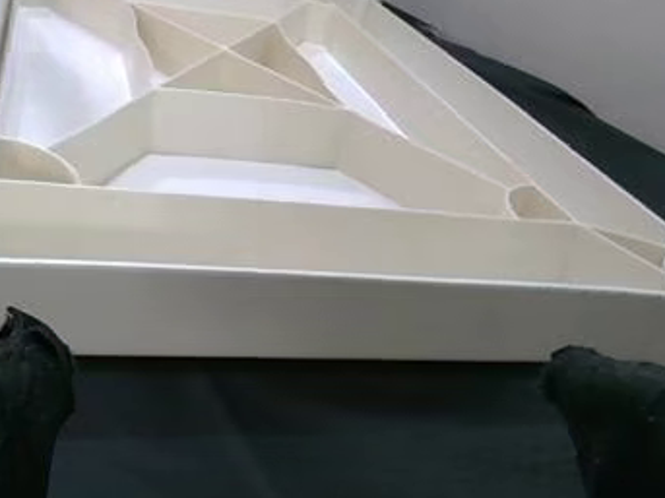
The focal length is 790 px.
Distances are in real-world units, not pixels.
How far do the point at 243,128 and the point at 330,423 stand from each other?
0.594 feet

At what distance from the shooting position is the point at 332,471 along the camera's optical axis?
0.225 meters

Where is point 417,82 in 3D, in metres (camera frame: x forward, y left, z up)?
(0.492, -0.051, 0.102)

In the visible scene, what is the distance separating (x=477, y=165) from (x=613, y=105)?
0.288 m

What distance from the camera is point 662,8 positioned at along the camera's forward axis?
61.0 centimetres

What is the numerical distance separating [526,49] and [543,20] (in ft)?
0.091

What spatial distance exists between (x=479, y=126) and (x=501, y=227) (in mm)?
149

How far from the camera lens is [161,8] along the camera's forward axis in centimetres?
49.6

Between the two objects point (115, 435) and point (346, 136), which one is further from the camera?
point (346, 136)

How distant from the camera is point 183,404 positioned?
23.4cm

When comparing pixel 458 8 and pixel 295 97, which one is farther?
pixel 458 8

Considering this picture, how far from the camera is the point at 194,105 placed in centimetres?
36.6

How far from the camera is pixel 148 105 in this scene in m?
0.357

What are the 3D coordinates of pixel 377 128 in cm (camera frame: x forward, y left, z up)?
(38.9, -2.1, 5.8)

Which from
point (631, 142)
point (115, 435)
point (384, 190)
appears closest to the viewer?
point (115, 435)

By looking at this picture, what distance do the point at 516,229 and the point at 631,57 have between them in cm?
39.2

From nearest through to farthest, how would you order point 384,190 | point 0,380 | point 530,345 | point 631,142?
1. point 0,380
2. point 530,345
3. point 384,190
4. point 631,142

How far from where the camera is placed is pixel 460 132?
0.431 m

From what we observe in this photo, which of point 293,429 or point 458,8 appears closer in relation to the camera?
point 293,429

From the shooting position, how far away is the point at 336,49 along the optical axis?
59.4cm

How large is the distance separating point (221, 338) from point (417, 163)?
0.166m

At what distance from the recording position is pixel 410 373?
27.2cm

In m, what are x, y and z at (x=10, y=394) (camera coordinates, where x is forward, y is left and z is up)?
(0.080, 0.034, -0.015)
